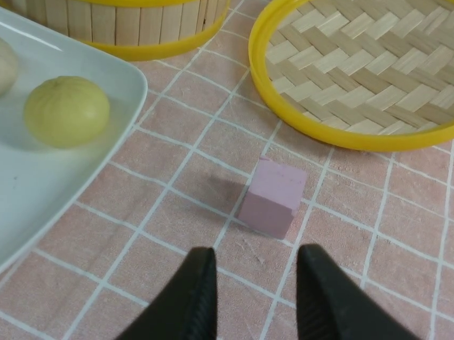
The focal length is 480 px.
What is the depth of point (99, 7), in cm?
37.7
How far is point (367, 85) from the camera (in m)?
0.427
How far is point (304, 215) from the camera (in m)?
0.345
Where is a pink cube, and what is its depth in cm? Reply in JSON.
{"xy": [271, 202], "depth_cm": 30.5}
